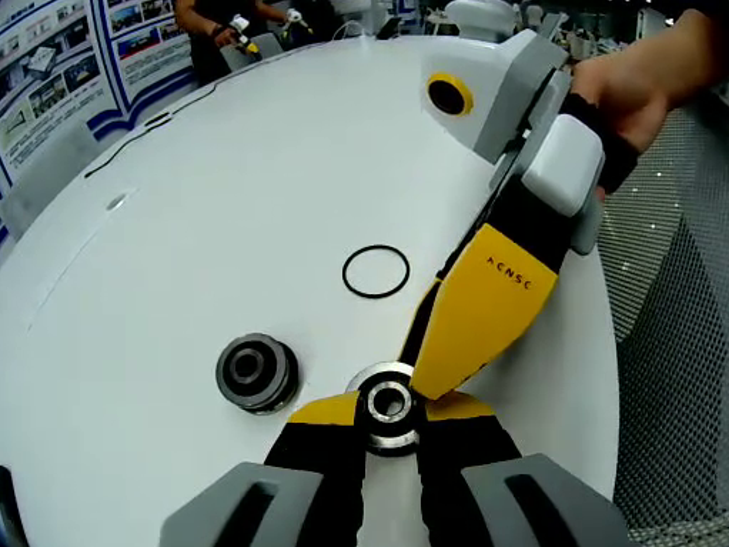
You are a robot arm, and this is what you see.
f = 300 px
Pixel (218,377) has a depth from the camera of 14 cm.
Checking pixel (420,273) against the small metal wheel at (388,402), the farther from the camera turns out to be pixel (420,273).
From the camera's viewpoint, the closer of pixel (257,343) and pixel (505,80) is pixel (505,80).
